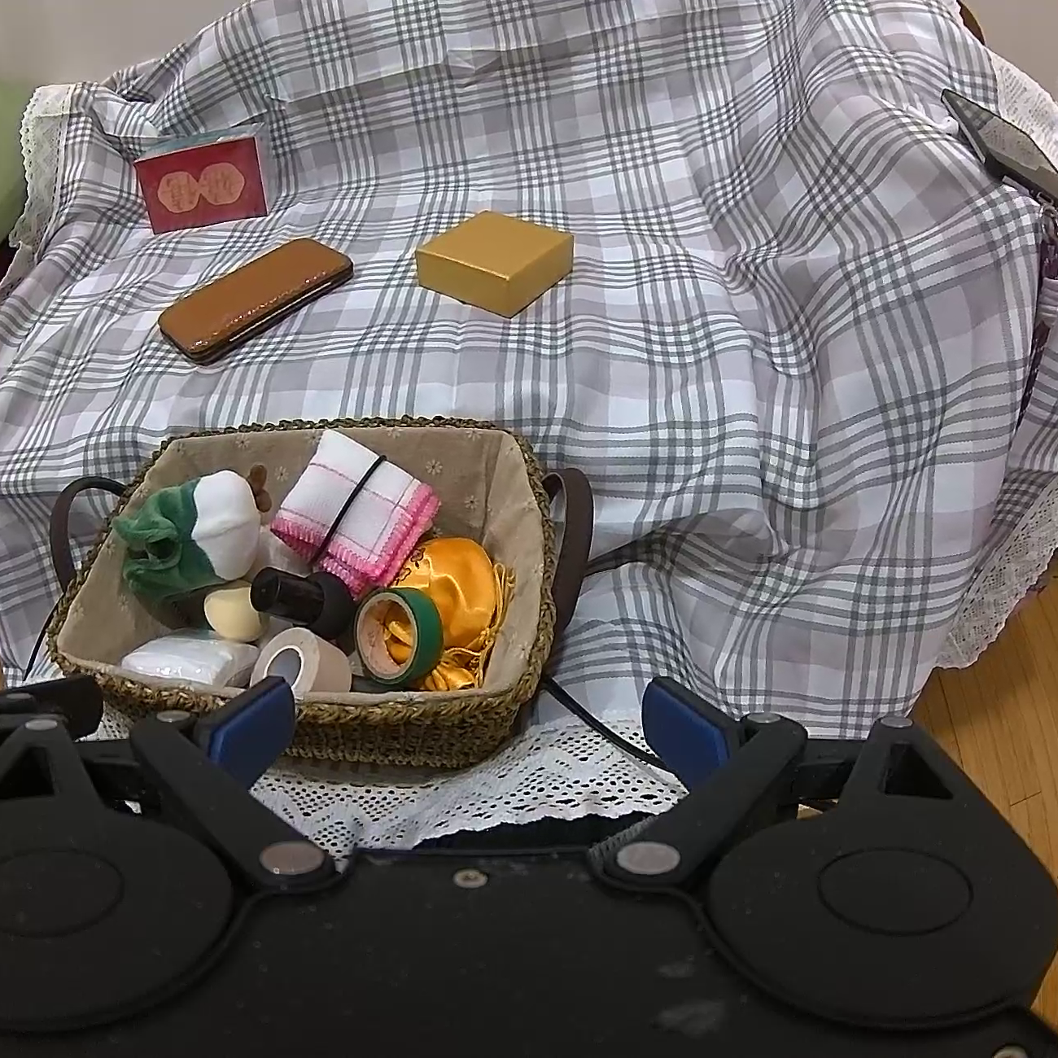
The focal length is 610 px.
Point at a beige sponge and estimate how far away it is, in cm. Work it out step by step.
Pixel: (235, 615)
Endpoints: (220, 588), (248, 643)
Size in pixels = √((248 − 220)² + (643 − 588)²) = 62 px
Physical size ≈ 3.2 cm
Depth = focal length × physical size / size in pixels = 610 × 3.2 / 62 = 31.5 cm
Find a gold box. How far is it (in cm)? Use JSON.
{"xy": [496, 261], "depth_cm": 38.8}
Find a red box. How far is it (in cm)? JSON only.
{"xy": [203, 184], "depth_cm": 50.1}
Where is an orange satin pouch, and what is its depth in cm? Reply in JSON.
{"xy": [459, 570], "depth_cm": 30.9}
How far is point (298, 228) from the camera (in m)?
0.515
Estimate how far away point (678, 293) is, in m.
0.396
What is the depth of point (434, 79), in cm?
47.6
